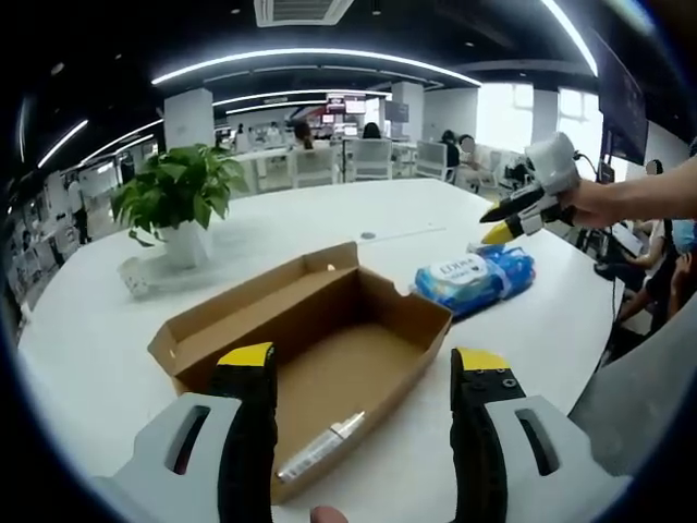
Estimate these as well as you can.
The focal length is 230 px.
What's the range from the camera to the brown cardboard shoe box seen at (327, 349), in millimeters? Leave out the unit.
306
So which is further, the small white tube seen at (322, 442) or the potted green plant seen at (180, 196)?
potted green plant
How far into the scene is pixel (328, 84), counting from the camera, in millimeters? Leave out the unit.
5128
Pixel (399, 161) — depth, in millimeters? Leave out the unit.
3975
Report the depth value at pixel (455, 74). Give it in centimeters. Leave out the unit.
399.0
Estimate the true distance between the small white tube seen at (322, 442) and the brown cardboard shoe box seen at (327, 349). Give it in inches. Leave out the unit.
5.8
